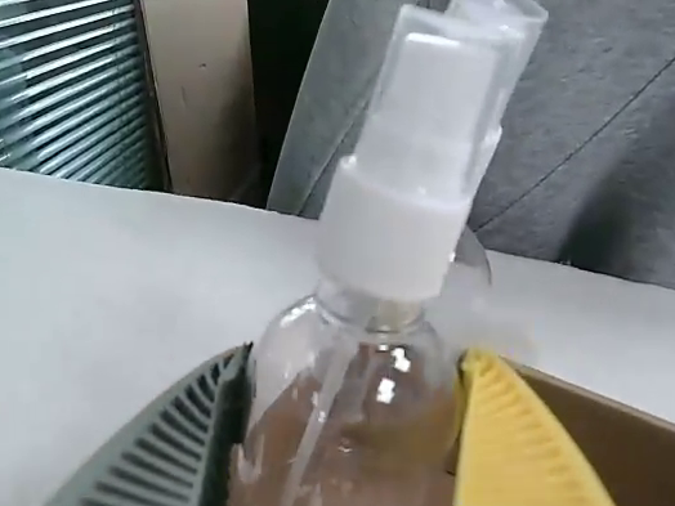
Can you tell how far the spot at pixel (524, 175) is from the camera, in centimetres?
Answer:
Approximately 38.9 centimetres
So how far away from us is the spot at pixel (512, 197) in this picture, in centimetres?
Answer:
Approximately 40.0 centimetres
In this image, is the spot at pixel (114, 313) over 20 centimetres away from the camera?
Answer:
Yes
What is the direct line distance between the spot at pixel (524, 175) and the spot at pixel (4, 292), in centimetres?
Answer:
Approximately 31.6 centimetres
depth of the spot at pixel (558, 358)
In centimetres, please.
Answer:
Approximately 30.5 centimetres
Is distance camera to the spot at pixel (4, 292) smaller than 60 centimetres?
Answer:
Yes
